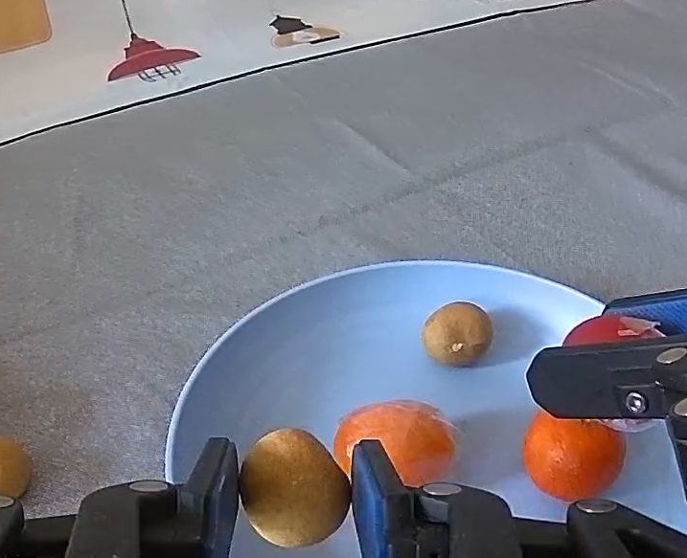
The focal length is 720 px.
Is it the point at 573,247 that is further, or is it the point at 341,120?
the point at 341,120

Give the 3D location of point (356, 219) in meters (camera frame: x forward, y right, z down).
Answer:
(0.388, 0.007, -0.032)

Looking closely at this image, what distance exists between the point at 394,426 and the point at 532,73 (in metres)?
0.417

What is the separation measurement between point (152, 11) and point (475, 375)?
0.454 metres

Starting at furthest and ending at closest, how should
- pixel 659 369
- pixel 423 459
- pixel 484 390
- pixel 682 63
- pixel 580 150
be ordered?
pixel 682 63
pixel 580 150
pixel 484 390
pixel 423 459
pixel 659 369

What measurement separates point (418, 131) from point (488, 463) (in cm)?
27.0

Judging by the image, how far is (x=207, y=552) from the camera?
0.321 feet

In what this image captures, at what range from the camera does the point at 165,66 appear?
0.554 metres

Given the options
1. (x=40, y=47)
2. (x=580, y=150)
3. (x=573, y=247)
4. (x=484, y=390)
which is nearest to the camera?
(x=484, y=390)

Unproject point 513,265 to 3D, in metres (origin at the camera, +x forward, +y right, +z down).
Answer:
(0.359, 0.087, -0.007)

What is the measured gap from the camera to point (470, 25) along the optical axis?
0.645 meters

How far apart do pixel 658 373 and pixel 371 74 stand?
0.445 metres

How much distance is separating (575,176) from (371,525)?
0.365 meters

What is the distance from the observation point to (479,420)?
0.272 meters

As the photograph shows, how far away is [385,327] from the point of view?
0.306 m

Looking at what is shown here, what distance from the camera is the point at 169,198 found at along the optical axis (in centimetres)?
40.2

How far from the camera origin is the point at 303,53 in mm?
576

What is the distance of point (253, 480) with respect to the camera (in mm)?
137

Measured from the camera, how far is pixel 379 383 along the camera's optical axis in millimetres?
287

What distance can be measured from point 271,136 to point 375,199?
0.099 m

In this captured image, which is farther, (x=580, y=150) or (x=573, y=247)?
(x=580, y=150)

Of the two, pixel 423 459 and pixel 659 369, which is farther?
pixel 423 459

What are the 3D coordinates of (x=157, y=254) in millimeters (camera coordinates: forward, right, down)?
(362, -96, -13)
